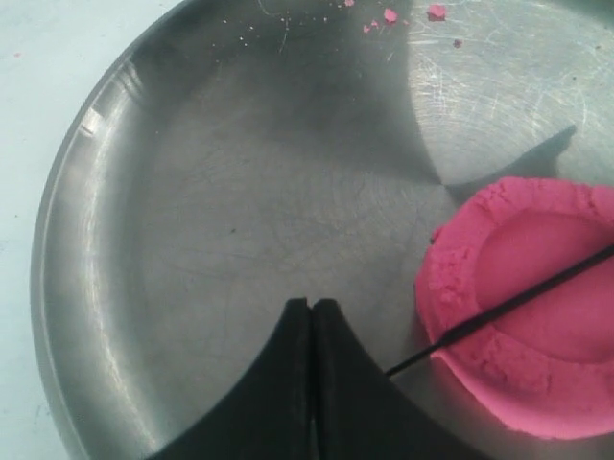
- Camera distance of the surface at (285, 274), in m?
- About 0.151 meters
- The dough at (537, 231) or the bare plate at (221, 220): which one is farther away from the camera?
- The bare plate
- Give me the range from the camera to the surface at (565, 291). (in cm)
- About 12.6 centimeters
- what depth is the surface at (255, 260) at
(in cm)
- About 15.4 centimeters
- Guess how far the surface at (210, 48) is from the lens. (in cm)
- About 19.8 centimeters
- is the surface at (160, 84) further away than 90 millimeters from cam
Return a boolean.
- True
